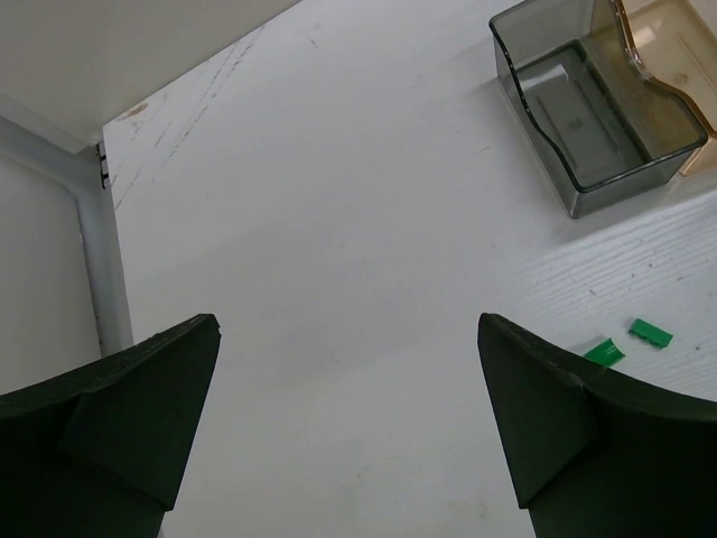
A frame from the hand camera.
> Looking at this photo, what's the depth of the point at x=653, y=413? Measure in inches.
I'd say 2.5in.
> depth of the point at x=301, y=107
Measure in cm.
Roughly 45.4cm.
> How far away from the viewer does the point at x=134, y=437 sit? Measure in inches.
Estimated at 3.8in.
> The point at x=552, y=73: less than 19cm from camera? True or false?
False.
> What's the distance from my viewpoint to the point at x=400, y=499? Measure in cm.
Depth: 33.2cm.
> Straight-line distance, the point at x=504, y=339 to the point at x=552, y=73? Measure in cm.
Somewhere around 33.4cm.
